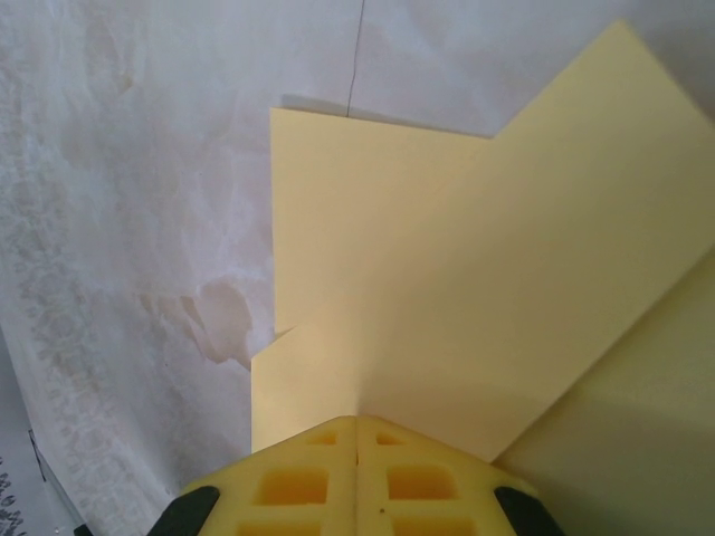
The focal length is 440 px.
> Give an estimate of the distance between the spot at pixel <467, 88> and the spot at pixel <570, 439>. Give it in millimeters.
52 millimeters
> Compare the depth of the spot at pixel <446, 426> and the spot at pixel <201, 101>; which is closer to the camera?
the spot at pixel <446, 426>
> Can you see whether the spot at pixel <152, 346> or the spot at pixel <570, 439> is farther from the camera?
the spot at pixel <152, 346>
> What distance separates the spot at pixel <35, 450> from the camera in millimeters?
531 millimeters
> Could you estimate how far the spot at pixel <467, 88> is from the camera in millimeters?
61 millimeters
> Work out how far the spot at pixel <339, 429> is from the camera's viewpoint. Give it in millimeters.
83 millimeters
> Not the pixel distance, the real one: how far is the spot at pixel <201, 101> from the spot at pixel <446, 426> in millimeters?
90 millimeters
